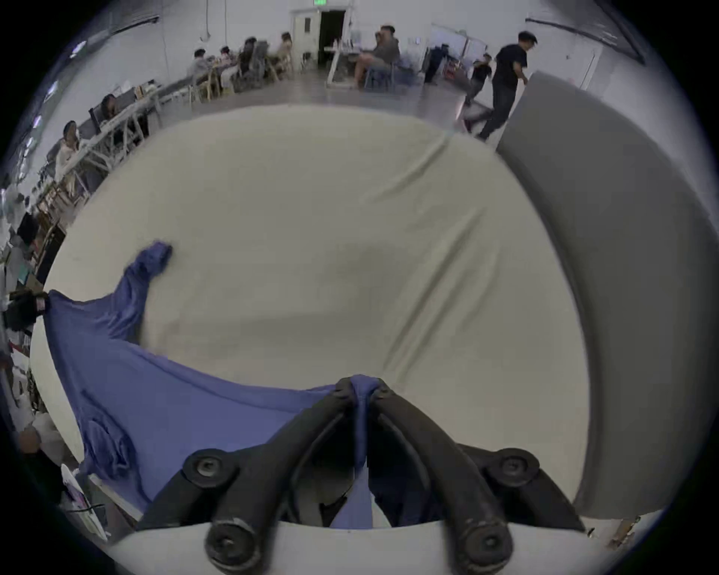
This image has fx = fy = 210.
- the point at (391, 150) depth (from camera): 0.545m.
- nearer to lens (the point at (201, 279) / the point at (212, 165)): The point at (201, 279).
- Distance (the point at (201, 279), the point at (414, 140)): 0.746m.
